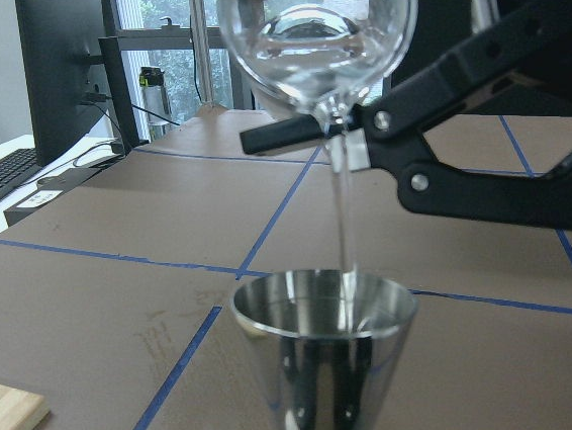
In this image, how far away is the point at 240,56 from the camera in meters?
0.150

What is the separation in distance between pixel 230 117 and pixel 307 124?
1.158m

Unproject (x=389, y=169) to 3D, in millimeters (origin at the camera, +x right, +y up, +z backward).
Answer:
(31, 14, -140)

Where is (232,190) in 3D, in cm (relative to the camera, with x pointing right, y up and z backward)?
(-9.3, 4.3, -82.6)

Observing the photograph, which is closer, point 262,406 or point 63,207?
point 262,406

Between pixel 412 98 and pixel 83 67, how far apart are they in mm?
1072

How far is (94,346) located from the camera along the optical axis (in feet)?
1.564

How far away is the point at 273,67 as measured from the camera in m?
0.147

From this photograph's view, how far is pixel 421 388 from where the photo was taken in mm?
410

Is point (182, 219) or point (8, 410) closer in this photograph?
point (8, 410)

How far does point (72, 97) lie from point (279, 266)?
2.175 feet

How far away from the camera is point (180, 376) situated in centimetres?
43.5

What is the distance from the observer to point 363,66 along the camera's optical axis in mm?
141

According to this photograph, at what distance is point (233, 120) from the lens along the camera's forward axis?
1.251 meters

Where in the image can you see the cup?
(314, 30)

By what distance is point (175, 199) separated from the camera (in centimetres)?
80.1

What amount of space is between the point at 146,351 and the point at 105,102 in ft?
2.729
